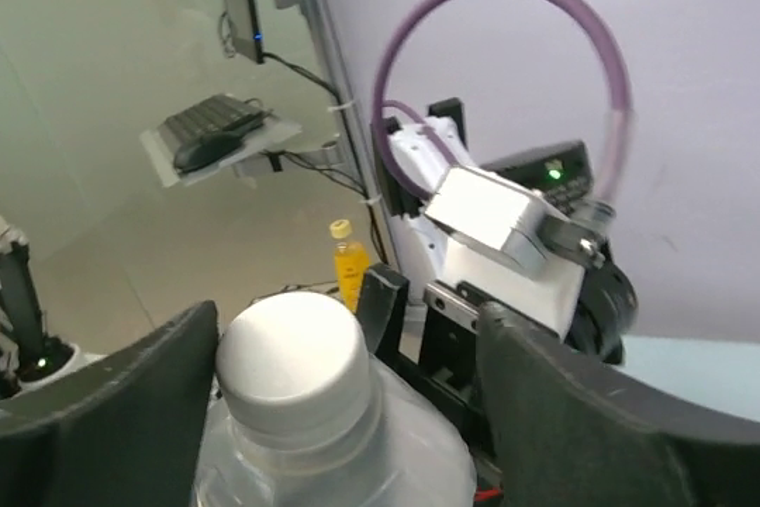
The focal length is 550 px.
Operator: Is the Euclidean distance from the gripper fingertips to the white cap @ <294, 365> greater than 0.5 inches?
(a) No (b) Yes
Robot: (b)
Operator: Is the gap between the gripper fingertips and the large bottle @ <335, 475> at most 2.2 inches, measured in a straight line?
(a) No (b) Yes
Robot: (b)
